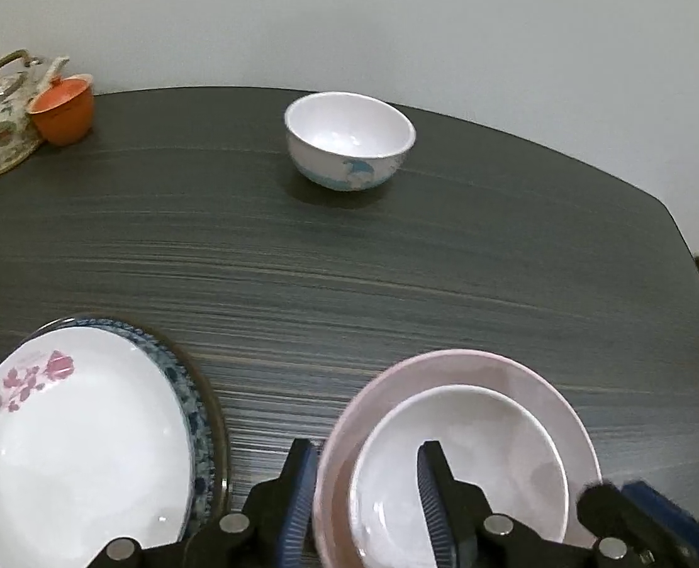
the point at [197, 160] distance to camera: 0.35 metres.
the point at [131, 273] distance to camera: 0.27 metres.
the point at [536, 83] distance to camera: 0.42 metres.
the point at [441, 209] distance to camera: 0.36 metres.
the point at [202, 352] distance to camera: 0.24 metres.
